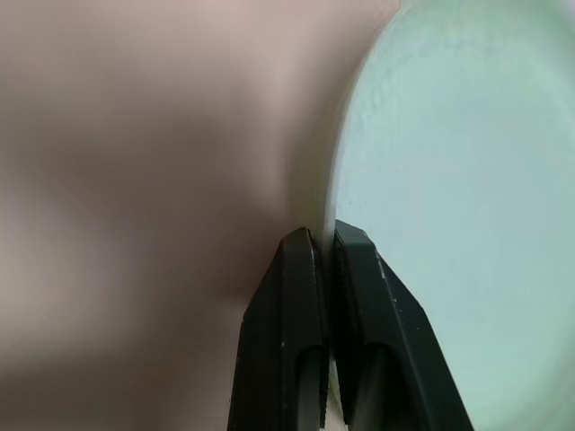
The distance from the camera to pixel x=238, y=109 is 11 cm.
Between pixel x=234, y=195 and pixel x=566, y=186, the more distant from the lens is pixel x=566, y=186.
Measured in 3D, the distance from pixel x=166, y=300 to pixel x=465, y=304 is 11 cm.
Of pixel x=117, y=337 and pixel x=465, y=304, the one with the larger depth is pixel x=465, y=304.
